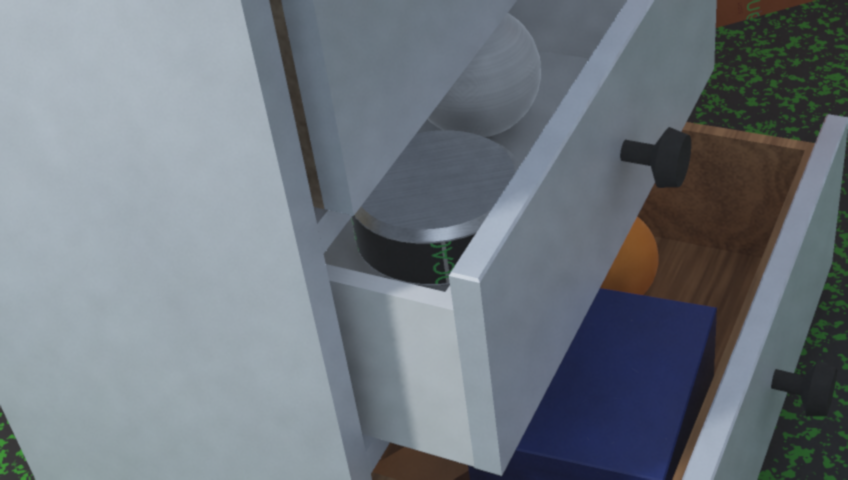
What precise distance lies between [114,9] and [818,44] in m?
0.70

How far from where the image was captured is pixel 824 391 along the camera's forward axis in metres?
0.62

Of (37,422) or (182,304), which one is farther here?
(37,422)

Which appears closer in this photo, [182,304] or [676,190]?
[182,304]

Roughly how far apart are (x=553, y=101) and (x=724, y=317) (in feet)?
0.53

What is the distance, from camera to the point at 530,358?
0.53 m

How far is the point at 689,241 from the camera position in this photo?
2.637ft

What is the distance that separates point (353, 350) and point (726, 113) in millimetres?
499

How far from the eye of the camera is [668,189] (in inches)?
30.91

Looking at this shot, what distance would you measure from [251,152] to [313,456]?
0.517 feet

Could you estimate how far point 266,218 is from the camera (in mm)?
453

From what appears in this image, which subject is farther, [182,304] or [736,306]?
[736,306]

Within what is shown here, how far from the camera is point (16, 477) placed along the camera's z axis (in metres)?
0.74

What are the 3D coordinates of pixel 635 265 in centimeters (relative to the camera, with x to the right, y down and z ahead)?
(11.9, 1.4, 73.4)

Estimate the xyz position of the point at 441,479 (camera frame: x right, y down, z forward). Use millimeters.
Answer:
(9, 120, 655)

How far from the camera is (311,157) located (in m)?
0.46

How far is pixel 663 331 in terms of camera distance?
24.68 inches
